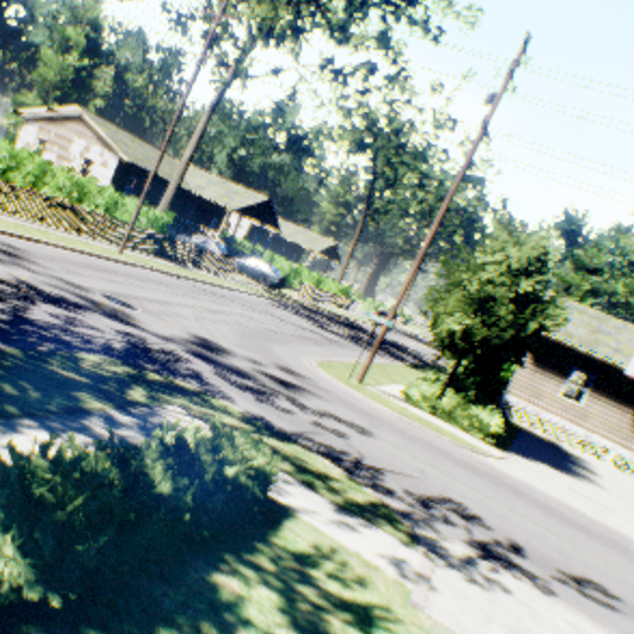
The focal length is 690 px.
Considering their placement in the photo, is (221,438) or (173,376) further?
(173,376)

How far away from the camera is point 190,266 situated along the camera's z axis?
39.0m

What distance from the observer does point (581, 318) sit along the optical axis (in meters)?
38.4

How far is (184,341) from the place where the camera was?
17.0 m

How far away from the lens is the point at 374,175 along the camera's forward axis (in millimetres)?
69432

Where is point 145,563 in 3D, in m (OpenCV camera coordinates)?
(-1.58, 2.26, 6.13)

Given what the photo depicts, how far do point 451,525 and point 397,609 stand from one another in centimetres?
460

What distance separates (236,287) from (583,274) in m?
46.2

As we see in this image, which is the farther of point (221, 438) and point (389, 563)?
point (389, 563)

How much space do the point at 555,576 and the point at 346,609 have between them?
6242 millimetres

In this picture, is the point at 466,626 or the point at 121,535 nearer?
the point at 121,535

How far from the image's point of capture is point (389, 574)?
28.3 feet

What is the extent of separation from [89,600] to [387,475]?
354 inches

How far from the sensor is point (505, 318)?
76.0ft

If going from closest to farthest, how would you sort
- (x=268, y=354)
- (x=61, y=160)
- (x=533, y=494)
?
1. (x=533, y=494)
2. (x=268, y=354)
3. (x=61, y=160)

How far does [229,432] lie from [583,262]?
235 ft

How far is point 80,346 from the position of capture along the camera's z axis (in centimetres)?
1203

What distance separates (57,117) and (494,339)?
41.1m

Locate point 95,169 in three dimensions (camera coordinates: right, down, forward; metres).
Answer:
(-16.67, -11.16, 49.67)

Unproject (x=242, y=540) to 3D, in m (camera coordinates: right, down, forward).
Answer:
(-0.87, 2.48, 7.68)

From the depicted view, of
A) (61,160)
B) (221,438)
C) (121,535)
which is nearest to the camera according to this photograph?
(121,535)

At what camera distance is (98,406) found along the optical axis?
9176 millimetres

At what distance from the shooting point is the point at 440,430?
21850 mm
